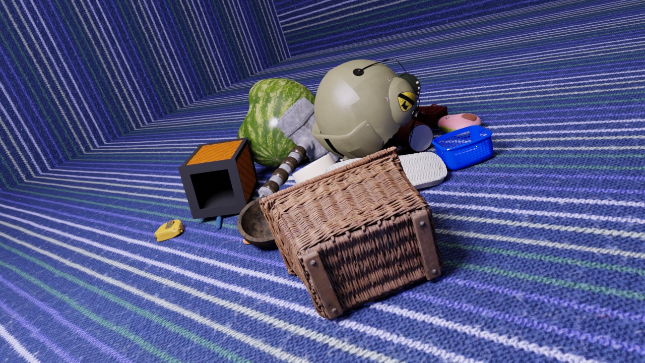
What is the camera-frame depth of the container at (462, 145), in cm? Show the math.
Edge pixels: (435, 153), (492, 133)
True size across the line of sight ≈ 13.0 cm
Apparent size = √((492 - 435)² + (153 - 133)²) = 60 px
Focal length ≈ 460 px
Depth = focal length × true size / apparent size = 460 × 13.0 / 60 = 99.7 cm
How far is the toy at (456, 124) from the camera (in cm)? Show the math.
Edge pixels: (438, 126), (478, 116)
True size across the line of sight ≈ 10.3 cm
Apparent size = √((478 - 438)² + (126 - 116)²) = 41 px
Depth = focal length × true size / apparent size = 460 × 10.3 / 41 = 115.6 cm
